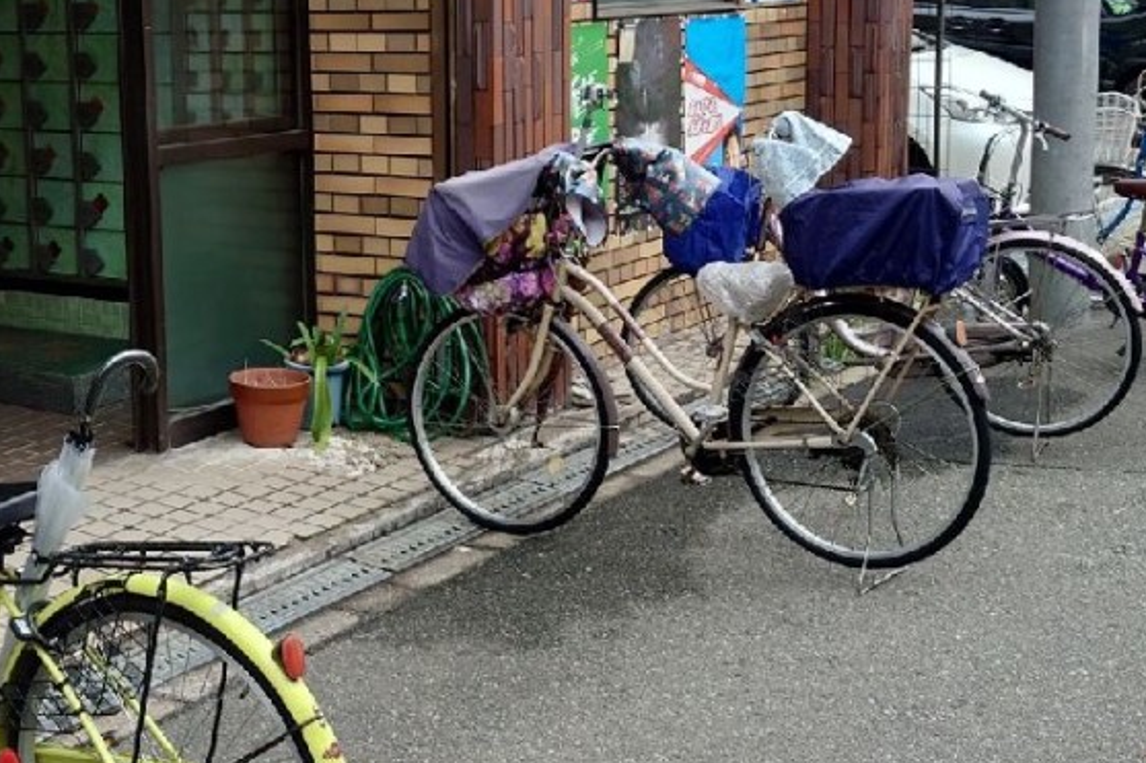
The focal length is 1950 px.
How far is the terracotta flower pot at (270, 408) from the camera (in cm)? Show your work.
Endpoints: (269, 366), (270, 450)
True span ≈ 30.9 cm
Span in the image = sqrt((270 - 269)^2 + (450 - 366)^2) = 84 px
Depth = focal length * true span / span in the image = 1950 * 30.9 / 84 = 717.3 cm
